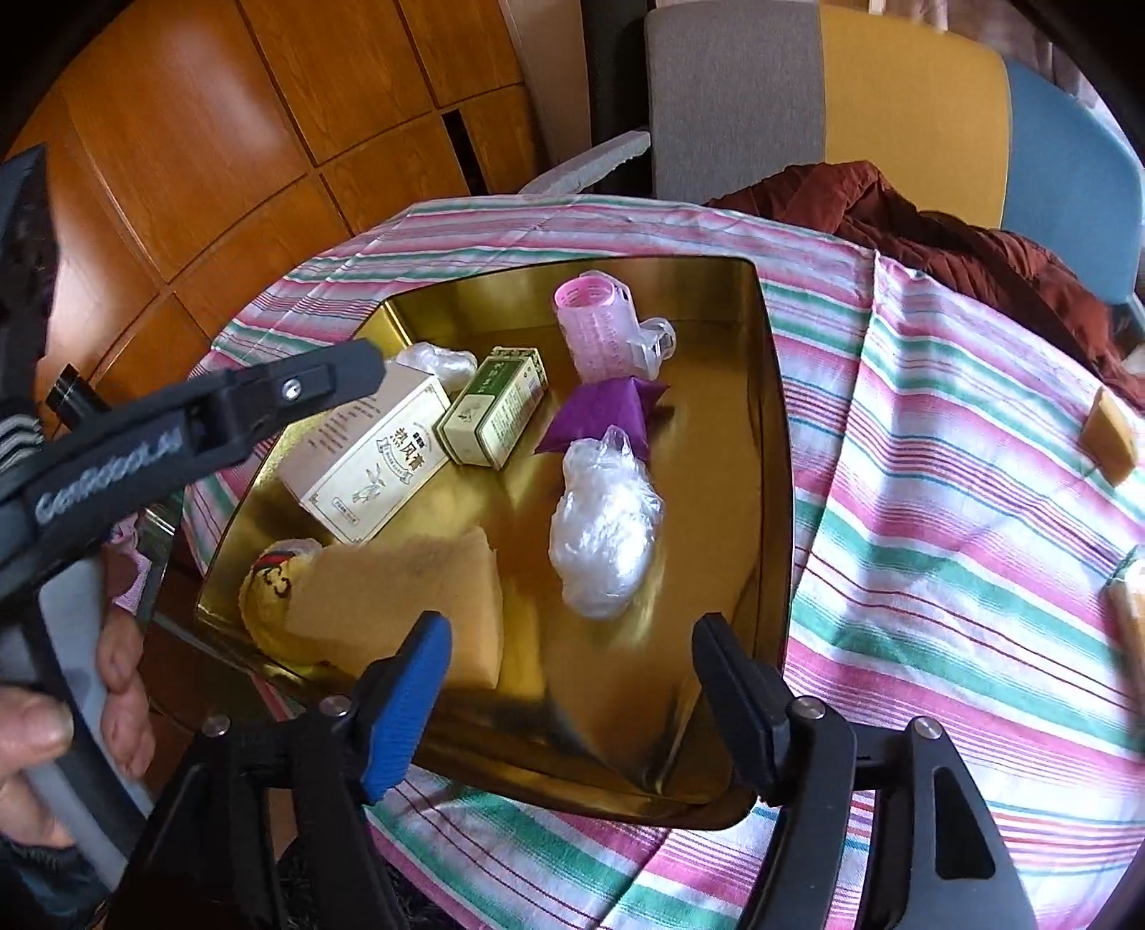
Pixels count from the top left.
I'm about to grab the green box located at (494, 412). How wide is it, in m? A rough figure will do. roughly 0.04 meters
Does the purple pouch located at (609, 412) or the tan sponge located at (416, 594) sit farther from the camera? the purple pouch
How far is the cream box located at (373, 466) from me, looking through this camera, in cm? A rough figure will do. roughly 21 centimeters
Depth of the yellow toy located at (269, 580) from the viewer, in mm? roughly 159 millimeters
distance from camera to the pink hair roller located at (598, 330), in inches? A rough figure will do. roughly 8 inches
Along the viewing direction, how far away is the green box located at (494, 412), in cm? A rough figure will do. roughly 22 centimeters
